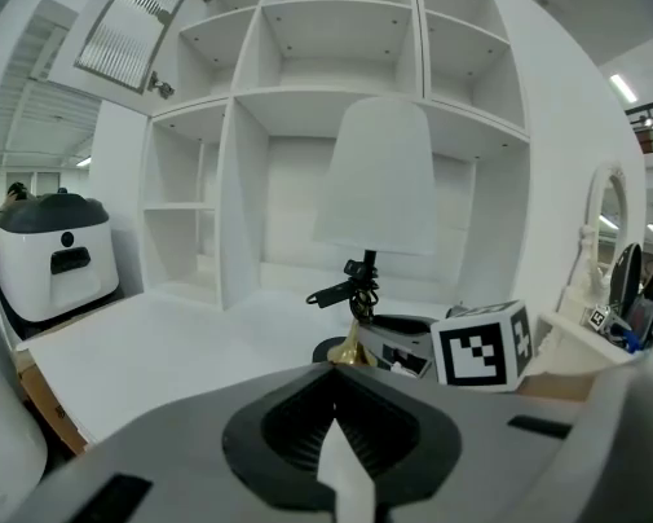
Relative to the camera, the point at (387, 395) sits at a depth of 2.6 inches.
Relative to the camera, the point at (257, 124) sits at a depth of 18.4 inches.
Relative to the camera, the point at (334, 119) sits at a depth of 17.2 inches.
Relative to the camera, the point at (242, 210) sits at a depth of 19.2 inches.
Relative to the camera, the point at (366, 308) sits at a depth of 10.6 inches.
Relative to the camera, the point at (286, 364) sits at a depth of 11.8 inches.
